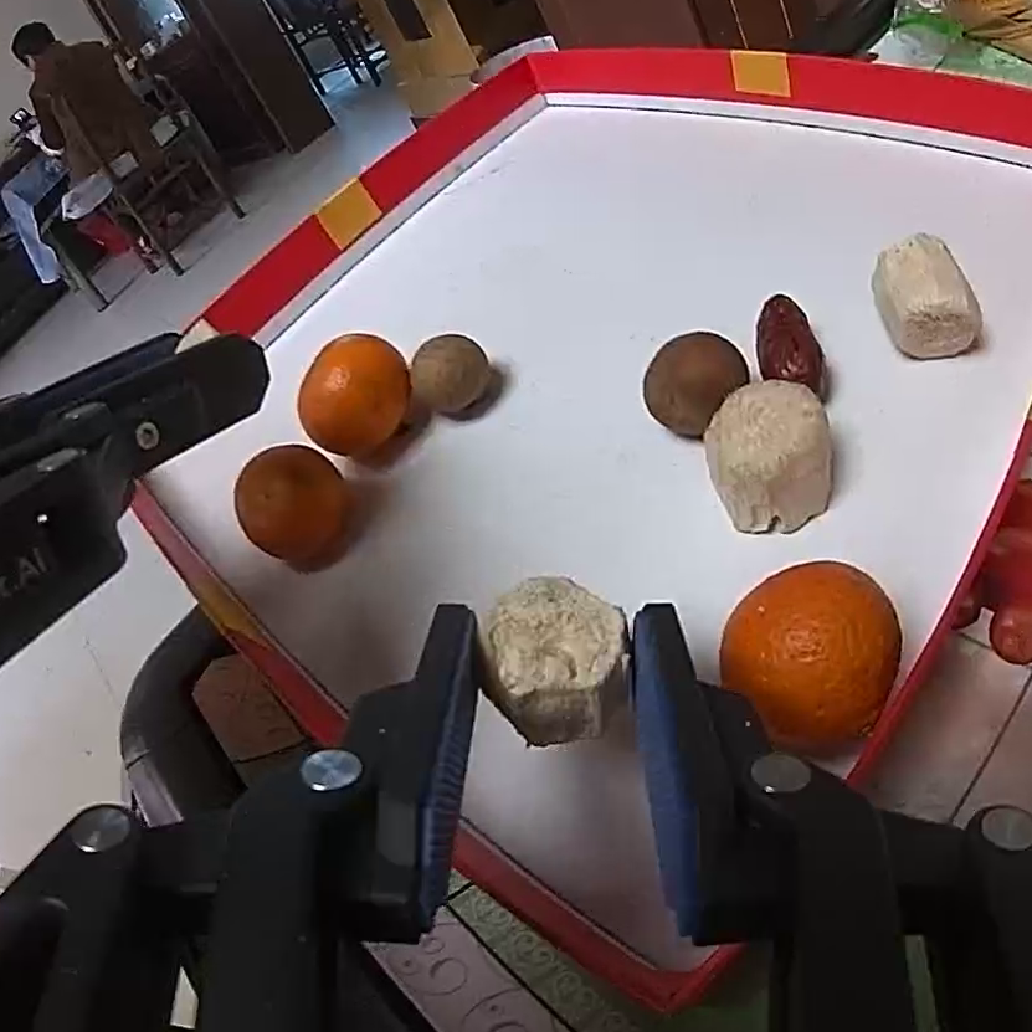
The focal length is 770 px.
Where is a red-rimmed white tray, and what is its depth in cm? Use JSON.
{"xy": [919, 82], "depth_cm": 21.8}
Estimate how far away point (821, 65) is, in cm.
24.0
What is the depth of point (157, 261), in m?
3.057
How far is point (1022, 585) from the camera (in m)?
0.133
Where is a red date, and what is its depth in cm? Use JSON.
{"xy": [791, 343], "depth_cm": 17.1}
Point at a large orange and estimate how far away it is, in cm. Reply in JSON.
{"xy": [810, 657], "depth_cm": 11.3}
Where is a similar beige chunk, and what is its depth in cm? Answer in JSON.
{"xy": [555, 657], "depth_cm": 11.1}
